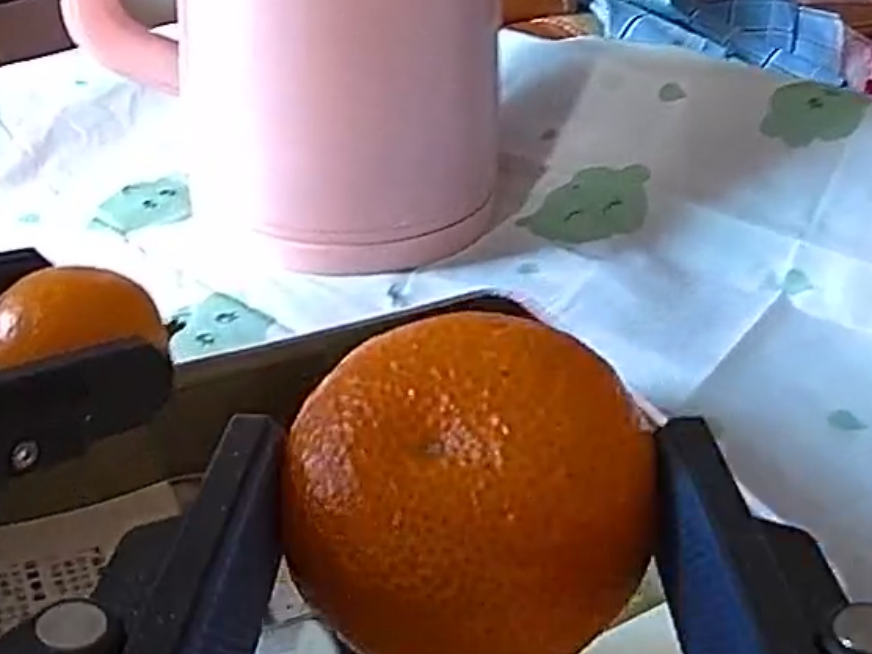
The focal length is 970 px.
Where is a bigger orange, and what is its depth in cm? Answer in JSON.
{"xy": [471, 474], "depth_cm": 10.2}
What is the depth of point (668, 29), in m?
1.349
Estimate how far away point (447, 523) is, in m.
0.100
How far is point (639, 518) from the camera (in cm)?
10.5
